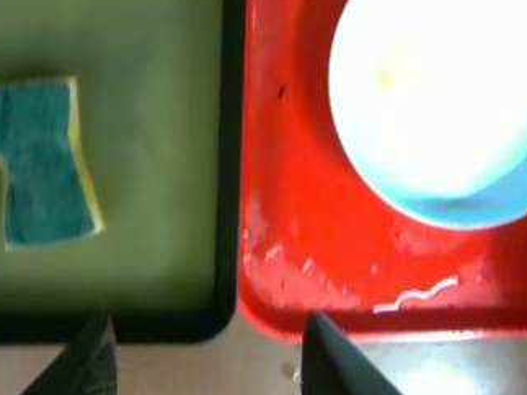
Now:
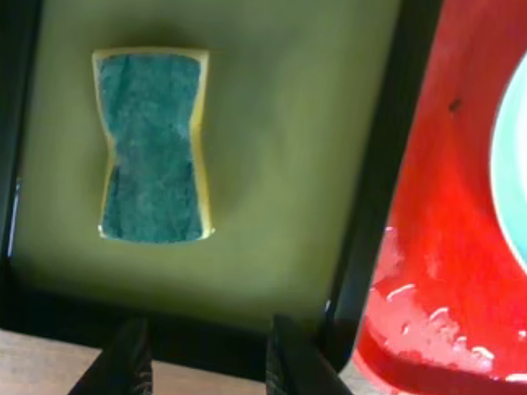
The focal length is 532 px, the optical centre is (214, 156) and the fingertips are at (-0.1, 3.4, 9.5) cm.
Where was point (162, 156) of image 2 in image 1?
[49, 167]
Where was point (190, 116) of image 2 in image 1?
[67, 131]
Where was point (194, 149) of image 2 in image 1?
[76, 157]
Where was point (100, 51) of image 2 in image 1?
out of view
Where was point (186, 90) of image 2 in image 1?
[60, 110]
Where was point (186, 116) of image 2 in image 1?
[64, 131]
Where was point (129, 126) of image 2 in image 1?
[16, 147]
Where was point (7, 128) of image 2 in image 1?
out of view
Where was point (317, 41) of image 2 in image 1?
[163, 54]
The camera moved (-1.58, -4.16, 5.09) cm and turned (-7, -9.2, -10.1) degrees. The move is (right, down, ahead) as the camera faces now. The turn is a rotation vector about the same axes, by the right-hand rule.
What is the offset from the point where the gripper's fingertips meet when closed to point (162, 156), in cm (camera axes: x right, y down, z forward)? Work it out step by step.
Same point in image 1: (49, 167)
Lens distortion: small
Without the rotation = (49, 167) rotated by (7, 9.2, 10.1) degrees = (144, 82)
Disparity in y = 82 - 156 = -74 px
Pixels from centre = 82 - 156 = -74 px
Depth = (focal length * move down - pixels from centre * move ahead) / disparity = (532 * (-4.16) - (-74) * 5.09) / (-74) = (-2213.12 - (-376.66)) / (-74) = -1836.46 / (-74) = 24.8 cm
Right of the camera = (x - centre x) * depth / focal length = (162 - 214) * 24.8 / 532 = -2.4 cm
Down from the camera = (y - centre y) * depth / focal length = (156 - 156) * 24.8 / 532 = 0.0 cm
Offset = (right, down, depth) - fingertips = (-2.4, 0.0, 24.8) - (-0.1, 3.4, 9.5) = (-2.3, -3.4, 15.3) cm
Between the fingers? no
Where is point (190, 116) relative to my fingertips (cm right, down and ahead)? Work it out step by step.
Same point in image 1: (67, 131)
Lens distortion: small
Without the rotation = (67, 131) rotated by (7, 9.2, 10.1) degrees = (166, 49)
Disparity in y = 49 - 116 = -67 px
Pixels from centre = 49 - 156 = -107 px
Depth = (focal length * move down - pixels from centre * move ahead) / disparity = (532 * (-4.16) - (-107) * 5.09) / (-67) = (-2213.12 - (-544.63)) / (-67) = -1668.49 / (-67) = 24.9 cm
Right of the camera = (x - centre x) * depth / focal length = (190 - 214) * 24.9 / 532 = -1.1 cm
Down from the camera = (y - centre y) * depth / focal length = (116 - 156) * 24.9 / 532 = -1.9 cm
Offset = (right, down, depth) - fingertips = (-1.1, -1.9, 24.9) - (-0.1, 3.4, 9.5) = (-1.0, -5.3, 15.4) cm
Between the fingers? no
